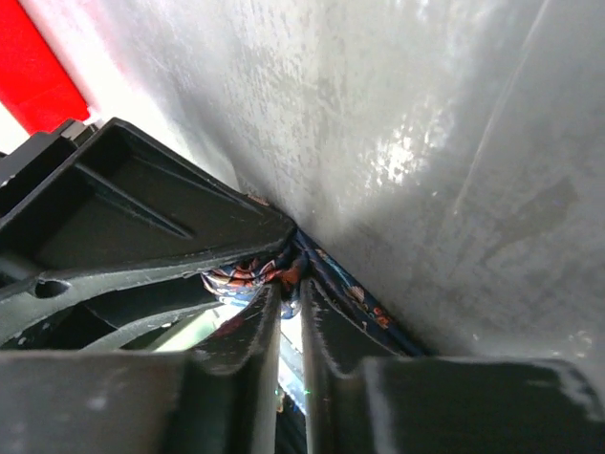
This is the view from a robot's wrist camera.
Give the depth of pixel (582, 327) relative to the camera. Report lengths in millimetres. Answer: About 60 mm from the camera.
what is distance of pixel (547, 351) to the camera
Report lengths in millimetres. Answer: 71 mm or so.
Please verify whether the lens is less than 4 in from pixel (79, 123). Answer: No.
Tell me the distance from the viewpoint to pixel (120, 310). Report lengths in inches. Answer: I'd estimate 6.3 in.
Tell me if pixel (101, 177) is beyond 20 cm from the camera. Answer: No.
